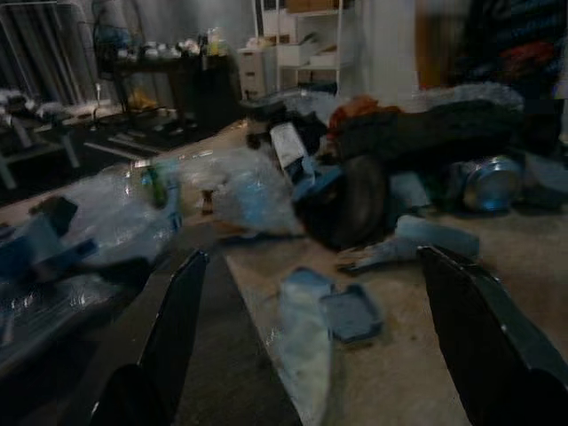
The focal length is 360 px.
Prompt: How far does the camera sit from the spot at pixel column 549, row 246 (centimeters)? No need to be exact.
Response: Approx. 33 cm.

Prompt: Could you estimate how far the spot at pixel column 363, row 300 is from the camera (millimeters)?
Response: Approx. 268 mm.

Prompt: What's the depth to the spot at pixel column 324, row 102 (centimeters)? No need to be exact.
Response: Approx. 59 cm.

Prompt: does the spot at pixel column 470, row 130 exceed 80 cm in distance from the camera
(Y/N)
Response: N.

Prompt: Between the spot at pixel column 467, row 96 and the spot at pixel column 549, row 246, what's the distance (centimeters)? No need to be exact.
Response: Approx. 26 cm.

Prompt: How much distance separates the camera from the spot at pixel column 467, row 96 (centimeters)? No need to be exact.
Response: Approx. 50 cm.

